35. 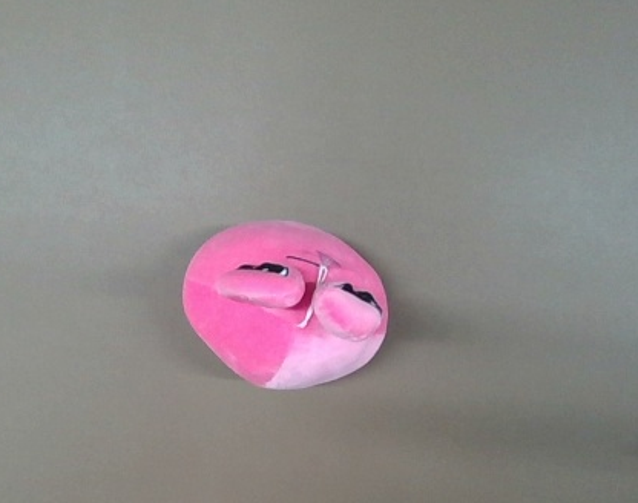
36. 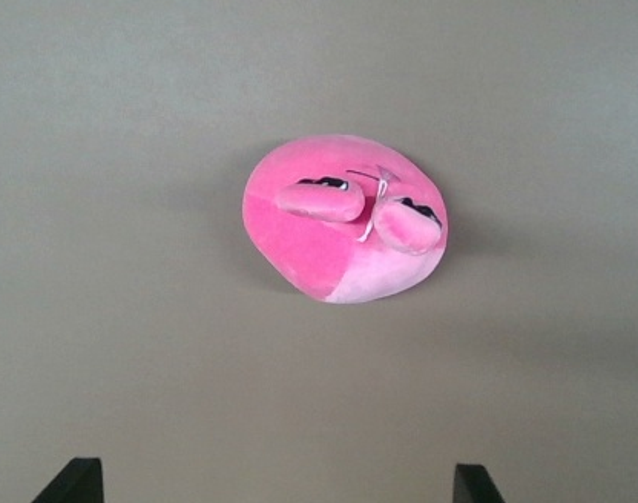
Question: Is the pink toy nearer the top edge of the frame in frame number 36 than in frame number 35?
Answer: yes

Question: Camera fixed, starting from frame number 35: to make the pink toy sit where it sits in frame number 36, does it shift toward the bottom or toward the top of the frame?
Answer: toward the top

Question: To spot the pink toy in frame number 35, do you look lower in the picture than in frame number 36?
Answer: yes

